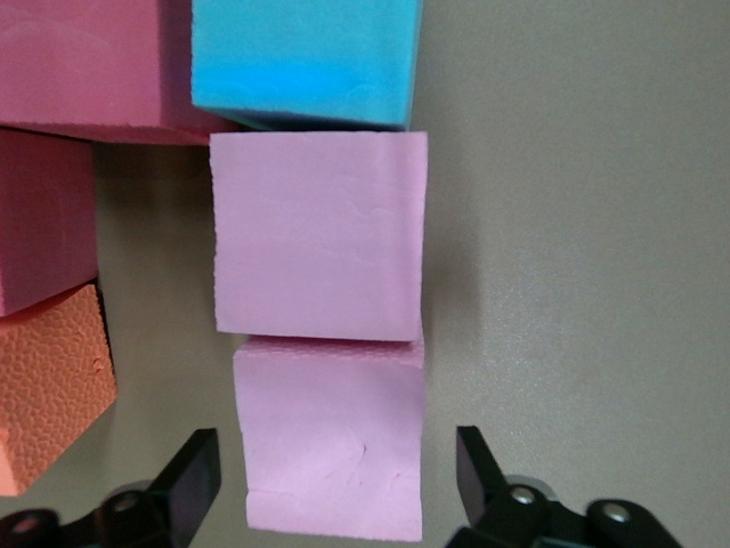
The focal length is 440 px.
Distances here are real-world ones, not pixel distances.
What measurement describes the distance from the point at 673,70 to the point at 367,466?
0.592 ft

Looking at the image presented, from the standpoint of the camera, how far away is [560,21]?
0.537ft

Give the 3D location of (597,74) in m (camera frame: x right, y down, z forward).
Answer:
(0.087, -0.076, 0.166)

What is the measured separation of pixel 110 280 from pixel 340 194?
135 millimetres

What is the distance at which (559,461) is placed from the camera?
0.197 meters

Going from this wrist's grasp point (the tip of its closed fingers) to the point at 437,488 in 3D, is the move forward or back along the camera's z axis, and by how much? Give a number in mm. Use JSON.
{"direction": "forward", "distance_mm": 41}

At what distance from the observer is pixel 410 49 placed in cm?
11.6

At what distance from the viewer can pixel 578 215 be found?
176 millimetres

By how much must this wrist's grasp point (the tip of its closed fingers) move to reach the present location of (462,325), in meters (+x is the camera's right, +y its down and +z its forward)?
(0.051, -0.038, 0.025)

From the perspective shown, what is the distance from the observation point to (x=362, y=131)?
121 millimetres

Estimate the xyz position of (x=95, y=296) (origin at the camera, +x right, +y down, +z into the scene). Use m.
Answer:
(-0.121, 0.009, 0.195)

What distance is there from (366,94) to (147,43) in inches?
2.44

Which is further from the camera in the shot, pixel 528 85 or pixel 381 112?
pixel 528 85

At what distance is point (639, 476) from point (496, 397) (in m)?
0.074

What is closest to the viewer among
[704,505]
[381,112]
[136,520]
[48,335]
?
[136,520]

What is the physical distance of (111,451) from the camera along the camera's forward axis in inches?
8.54

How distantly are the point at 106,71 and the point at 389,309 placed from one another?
0.104 meters

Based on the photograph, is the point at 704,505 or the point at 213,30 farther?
the point at 704,505

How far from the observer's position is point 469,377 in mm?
193

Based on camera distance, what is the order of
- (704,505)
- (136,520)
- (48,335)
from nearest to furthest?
1. (136,520)
2. (48,335)
3. (704,505)

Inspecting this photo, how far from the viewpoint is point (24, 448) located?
6.20 inches

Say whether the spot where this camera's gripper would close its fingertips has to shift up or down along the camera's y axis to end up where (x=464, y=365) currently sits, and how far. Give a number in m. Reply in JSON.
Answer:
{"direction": "up", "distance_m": 0.020}

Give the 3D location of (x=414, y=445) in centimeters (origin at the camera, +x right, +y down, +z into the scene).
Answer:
(1.5, 5.3, 13.9)

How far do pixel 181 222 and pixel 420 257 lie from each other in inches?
4.60

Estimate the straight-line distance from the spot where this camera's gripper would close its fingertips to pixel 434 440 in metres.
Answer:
0.057

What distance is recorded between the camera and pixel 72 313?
0.594ft

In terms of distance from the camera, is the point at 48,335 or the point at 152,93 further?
the point at 48,335
